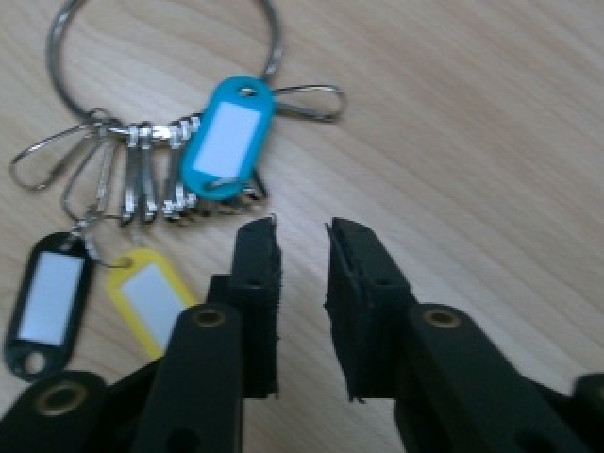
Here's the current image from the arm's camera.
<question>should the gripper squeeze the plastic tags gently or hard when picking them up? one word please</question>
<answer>gently</answer>
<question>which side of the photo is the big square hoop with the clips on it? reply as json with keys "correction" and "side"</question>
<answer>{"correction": "the big hoop is round, not square", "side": "left"}</answer>
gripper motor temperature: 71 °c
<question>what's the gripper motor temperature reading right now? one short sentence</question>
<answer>the gripper motor is at 71 °c.</answer>
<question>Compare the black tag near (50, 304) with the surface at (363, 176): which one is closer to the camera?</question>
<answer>The black tag near (50, 304)</answer>
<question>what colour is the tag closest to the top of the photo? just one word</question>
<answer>blue</answer>
